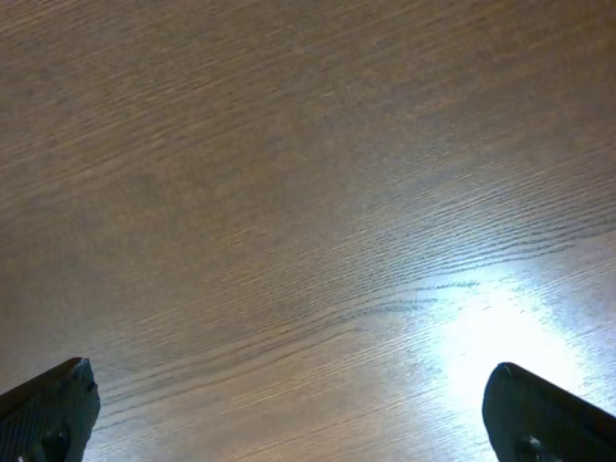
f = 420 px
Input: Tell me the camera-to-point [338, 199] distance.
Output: 11.5 inches
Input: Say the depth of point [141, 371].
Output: 12.1 inches
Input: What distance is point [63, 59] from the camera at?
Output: 10.0 inches
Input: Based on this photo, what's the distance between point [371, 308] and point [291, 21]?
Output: 8.1 inches
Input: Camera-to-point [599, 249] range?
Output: 12.7 inches
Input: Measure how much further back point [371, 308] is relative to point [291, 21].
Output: 2.1 inches
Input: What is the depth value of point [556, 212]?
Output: 12.3 inches
